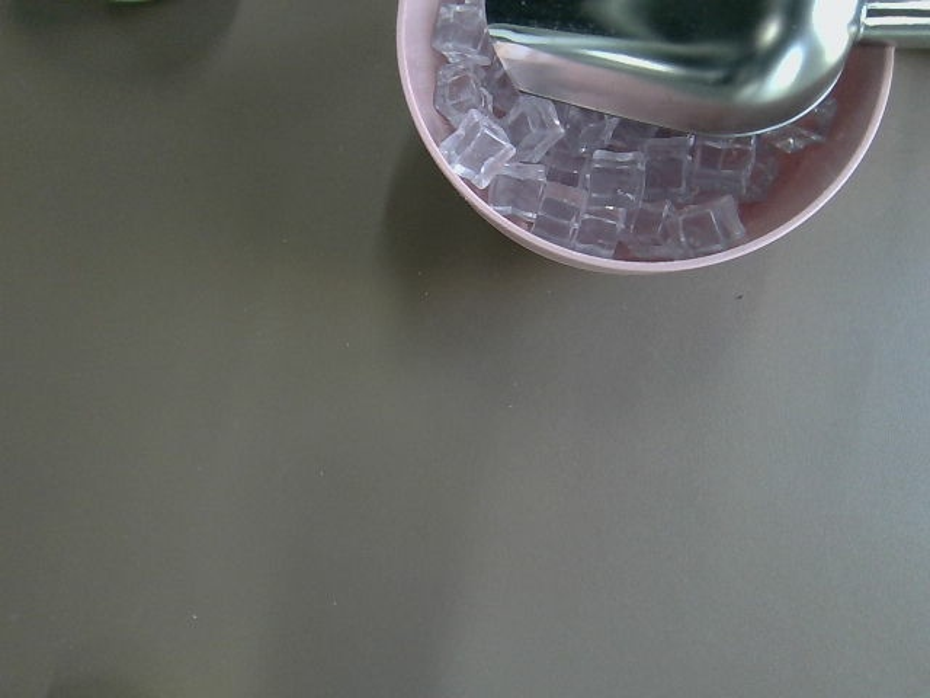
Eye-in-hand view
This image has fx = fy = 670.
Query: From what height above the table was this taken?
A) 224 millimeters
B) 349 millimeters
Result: B) 349 millimeters
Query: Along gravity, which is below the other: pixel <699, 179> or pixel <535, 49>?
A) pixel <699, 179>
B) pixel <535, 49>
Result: A) pixel <699, 179>
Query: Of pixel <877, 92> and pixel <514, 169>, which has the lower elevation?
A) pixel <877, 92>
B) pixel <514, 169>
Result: B) pixel <514, 169>
